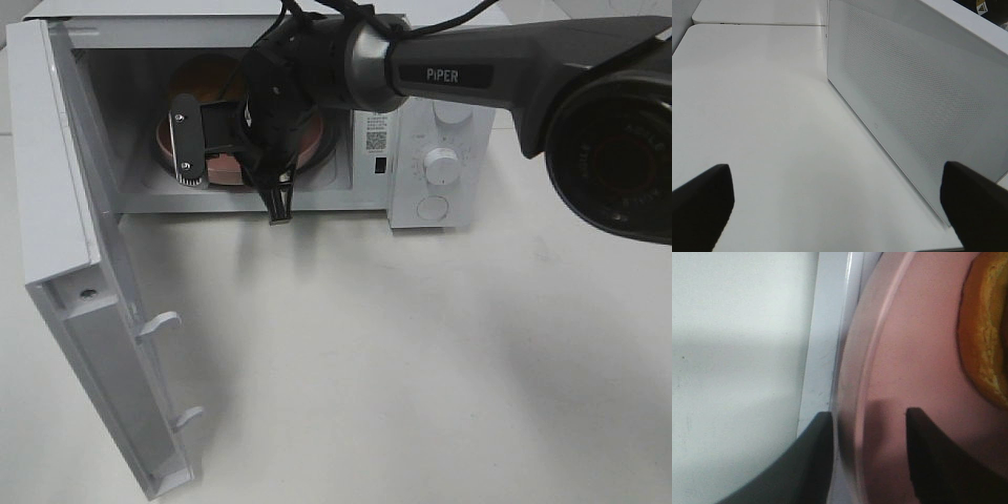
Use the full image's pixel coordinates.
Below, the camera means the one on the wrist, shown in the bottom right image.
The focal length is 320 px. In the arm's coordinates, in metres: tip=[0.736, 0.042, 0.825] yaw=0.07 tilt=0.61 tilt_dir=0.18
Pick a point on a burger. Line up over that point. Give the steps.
Burger: pixel (1006, 322)
Where the gripper would land: (820, 396)
Offset right in the picture ≈ 0.075 m
Offset up in the picture ≈ 0.035 m
Picture right, in the arm's axes = (cos(yaw), sin(yaw)) = (cos(0.07), sin(0.07)) = (0.998, 0.070)
Picture up, in the arm's axes = (-sin(yaw), cos(yaw)) = (-0.070, 0.998)
Move = offset right × picture right + offset up × picture up = 0.075 × (0.998, 0.070) + 0.035 × (-0.070, 0.998) = (0.072, 0.040) m
Target = tip + move = (0.736, 0.042) + (0.072, 0.040) = (0.808, 0.082) m
Length of the move = √(0.072² + 0.040²) = 0.082 m
Lined up before the move (within 0.02 m)? 0.082 ≥ 0.02, so no
